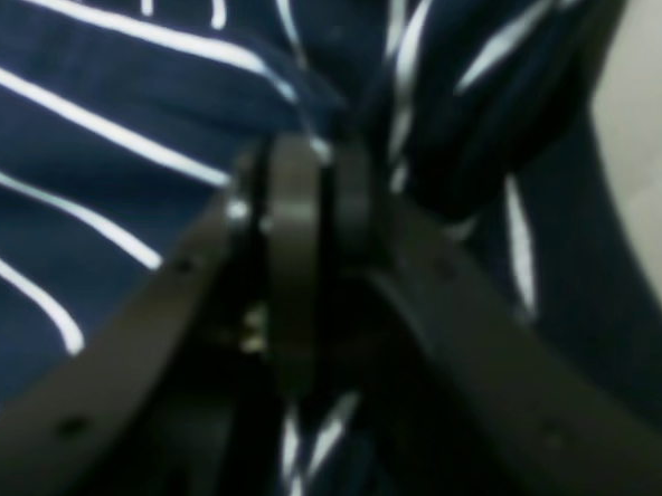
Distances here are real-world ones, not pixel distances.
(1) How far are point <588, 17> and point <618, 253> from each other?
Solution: Looks like 46mm.
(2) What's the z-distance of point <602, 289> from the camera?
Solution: 116mm.
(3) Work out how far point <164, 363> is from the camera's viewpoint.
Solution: Around 67mm.
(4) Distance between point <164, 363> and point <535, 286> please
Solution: Around 77mm, point to point.
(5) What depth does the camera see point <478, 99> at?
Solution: 120mm.
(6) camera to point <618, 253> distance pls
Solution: Point <618, 253> sits about 117mm away.
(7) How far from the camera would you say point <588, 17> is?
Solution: The camera is 118mm from point <588, 17>.
